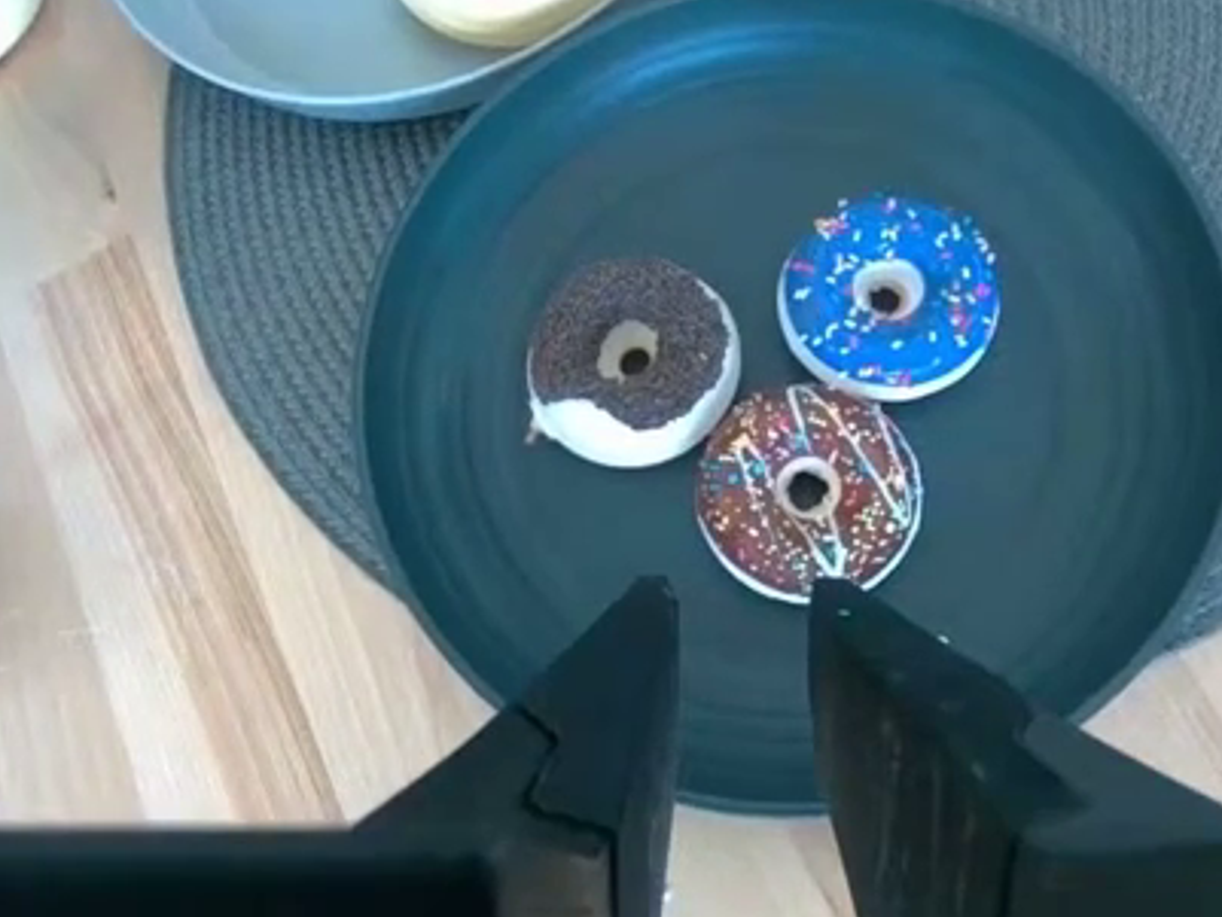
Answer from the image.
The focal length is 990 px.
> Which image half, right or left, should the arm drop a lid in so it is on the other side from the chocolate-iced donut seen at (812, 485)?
Left.
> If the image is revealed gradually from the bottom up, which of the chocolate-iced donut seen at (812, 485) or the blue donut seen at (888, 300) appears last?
The blue donut.
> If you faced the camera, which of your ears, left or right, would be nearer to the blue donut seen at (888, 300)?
Left.
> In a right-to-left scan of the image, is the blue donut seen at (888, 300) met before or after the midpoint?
Before.
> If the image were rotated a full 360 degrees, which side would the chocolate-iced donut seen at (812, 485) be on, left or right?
Right.
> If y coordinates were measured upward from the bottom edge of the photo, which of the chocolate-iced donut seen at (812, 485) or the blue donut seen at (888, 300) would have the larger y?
The blue donut.
